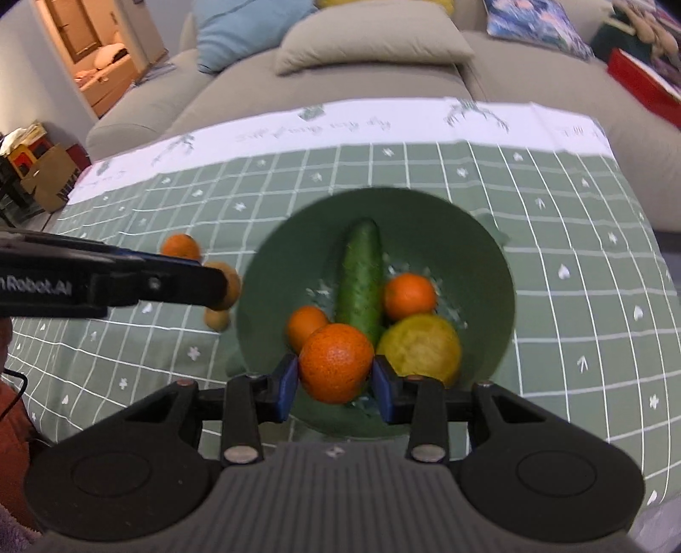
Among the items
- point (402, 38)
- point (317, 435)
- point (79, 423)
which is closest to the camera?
point (317, 435)

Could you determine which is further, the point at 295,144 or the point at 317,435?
the point at 295,144

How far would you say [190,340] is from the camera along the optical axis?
0.303 meters

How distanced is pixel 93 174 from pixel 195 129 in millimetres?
330

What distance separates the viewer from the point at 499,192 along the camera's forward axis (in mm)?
334

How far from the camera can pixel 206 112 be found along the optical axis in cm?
61.8

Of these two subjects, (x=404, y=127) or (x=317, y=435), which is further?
(x=404, y=127)

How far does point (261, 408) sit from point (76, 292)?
6.7 centimetres

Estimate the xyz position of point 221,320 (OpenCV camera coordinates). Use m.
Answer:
(-0.111, 0.032, 0.293)

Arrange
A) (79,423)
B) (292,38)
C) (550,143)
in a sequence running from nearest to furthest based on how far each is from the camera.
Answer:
(79,423), (550,143), (292,38)

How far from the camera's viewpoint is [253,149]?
0.470m

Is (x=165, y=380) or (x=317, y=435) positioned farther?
(x=165, y=380)

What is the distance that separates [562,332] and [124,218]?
62.9 centimetres

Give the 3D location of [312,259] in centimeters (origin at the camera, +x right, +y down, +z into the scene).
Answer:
(-2.2, -2.4, 27.9)

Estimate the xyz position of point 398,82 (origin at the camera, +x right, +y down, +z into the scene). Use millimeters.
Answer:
(118, -399, 523)

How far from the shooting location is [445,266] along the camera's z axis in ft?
0.870

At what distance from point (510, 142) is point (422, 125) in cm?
13.8

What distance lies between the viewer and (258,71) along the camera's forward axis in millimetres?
676

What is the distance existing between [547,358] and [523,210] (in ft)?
0.576

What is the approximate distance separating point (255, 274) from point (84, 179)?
30.71 inches

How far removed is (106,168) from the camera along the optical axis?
60.4 cm

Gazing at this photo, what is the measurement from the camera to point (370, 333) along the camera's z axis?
9.21 inches

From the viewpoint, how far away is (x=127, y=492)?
3.7 cm
